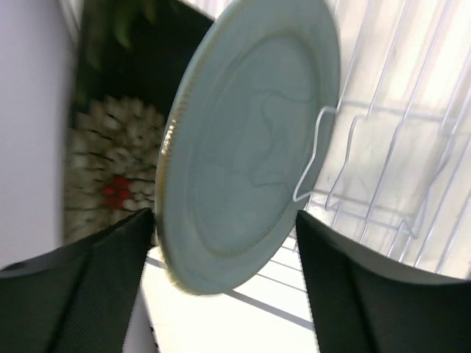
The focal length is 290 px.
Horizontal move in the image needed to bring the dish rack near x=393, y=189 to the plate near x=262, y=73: left.
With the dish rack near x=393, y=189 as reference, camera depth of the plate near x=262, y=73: closer.
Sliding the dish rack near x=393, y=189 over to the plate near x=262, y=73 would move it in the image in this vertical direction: up.
